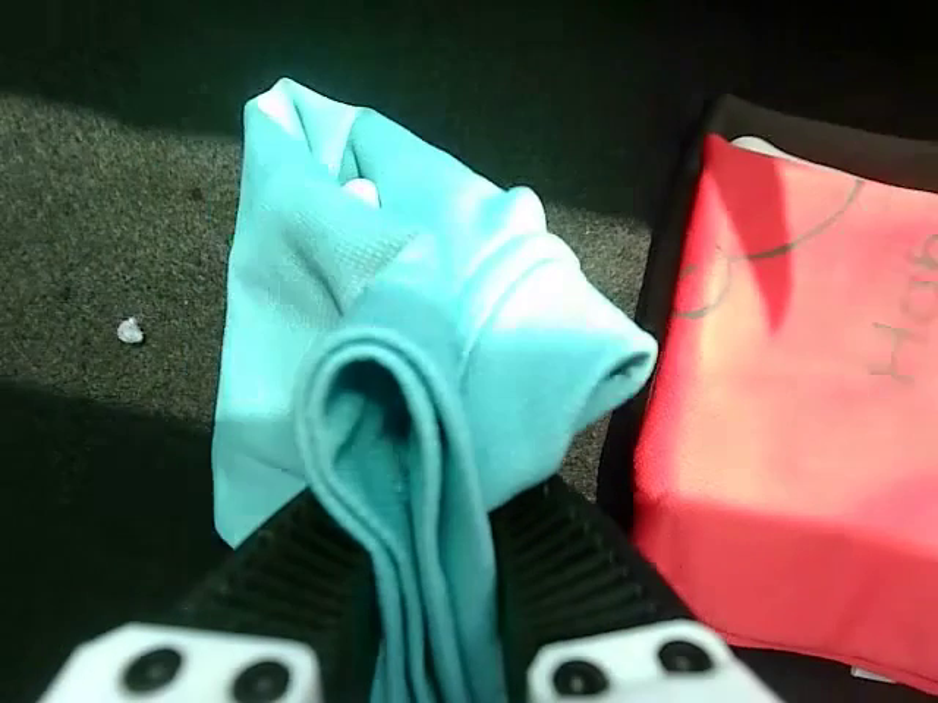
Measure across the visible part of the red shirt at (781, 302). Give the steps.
True span ≈ 17.6 cm
Opposite edges: (781, 114), (781, 649)
Apparent span = 649 − 114 = 535 px
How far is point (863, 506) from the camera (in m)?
0.191
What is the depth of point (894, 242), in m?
0.193
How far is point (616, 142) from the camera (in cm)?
23.7
